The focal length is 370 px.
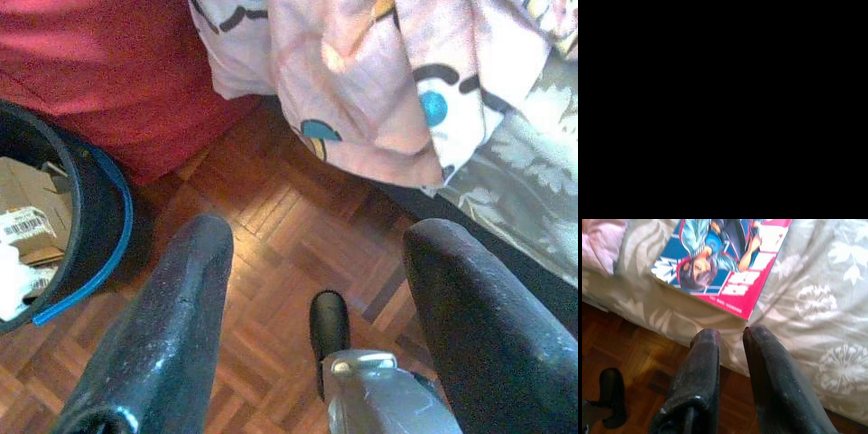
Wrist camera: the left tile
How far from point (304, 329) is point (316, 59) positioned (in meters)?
0.48

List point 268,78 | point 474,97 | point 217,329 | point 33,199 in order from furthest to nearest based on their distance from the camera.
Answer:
point 33,199 → point 268,78 → point 474,97 → point 217,329

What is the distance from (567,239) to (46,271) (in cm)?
59.5

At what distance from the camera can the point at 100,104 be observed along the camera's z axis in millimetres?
401

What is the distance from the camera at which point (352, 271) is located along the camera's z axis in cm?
64.5

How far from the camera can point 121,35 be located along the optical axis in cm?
35.1

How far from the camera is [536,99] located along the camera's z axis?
0.782ft

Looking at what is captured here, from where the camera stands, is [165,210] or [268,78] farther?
[165,210]

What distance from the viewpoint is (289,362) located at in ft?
2.10

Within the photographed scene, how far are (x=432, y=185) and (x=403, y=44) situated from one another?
122 mm

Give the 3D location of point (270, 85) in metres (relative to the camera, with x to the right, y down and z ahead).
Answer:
(-0.024, -0.150, 0.407)

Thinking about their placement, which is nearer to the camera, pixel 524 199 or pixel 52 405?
pixel 524 199

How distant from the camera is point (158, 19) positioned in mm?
367

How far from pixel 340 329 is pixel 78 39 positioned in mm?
545

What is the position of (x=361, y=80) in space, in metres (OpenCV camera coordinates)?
(0.050, -0.099, 0.258)

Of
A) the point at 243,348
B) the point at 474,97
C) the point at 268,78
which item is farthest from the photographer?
the point at 243,348

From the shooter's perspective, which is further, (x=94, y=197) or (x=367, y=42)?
(x=94, y=197)

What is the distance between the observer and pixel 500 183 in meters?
0.33

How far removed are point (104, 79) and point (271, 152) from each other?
1.097 feet

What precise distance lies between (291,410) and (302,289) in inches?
8.32

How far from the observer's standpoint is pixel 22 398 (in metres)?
0.66

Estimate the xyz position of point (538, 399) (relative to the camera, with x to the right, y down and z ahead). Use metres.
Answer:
(0.038, 0.028, 0.055)

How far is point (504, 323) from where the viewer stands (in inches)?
2.41
